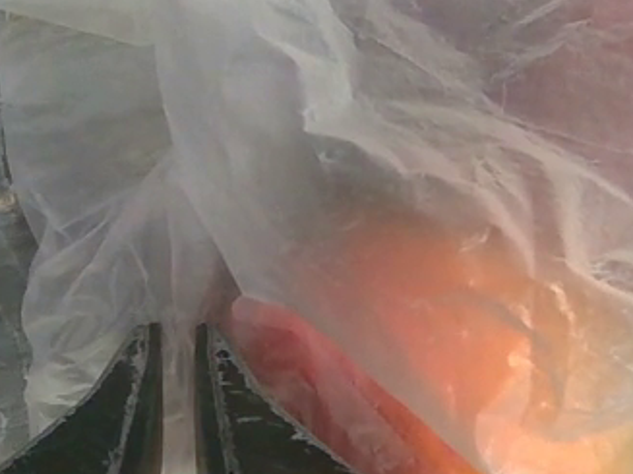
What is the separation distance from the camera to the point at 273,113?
16.5 centimetres

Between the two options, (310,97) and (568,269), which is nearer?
(310,97)

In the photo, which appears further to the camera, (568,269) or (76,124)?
(568,269)

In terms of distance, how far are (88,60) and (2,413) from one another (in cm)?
6.8

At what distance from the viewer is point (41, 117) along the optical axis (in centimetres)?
14.7

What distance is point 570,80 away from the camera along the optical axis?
0.20 metres

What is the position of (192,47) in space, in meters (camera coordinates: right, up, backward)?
(-0.024, 0.037, -0.161)

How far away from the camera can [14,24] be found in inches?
5.57

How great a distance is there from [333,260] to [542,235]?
0.05m

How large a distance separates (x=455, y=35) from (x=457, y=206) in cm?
3.9

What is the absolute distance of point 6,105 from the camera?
0.14 m

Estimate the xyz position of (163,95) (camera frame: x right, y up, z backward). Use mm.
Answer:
(-30, 27, -161)

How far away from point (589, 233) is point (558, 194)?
1.1 centimetres

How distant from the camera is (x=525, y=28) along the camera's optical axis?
19.5 centimetres

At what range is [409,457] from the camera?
162mm

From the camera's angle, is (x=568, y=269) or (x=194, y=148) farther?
(x=568, y=269)

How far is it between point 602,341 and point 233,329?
0.270 feet

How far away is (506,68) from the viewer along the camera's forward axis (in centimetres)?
19.3

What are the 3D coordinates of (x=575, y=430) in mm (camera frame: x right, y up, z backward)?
(54, -41, -187)

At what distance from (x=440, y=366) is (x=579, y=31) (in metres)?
0.08

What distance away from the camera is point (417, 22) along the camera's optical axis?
7.28 inches
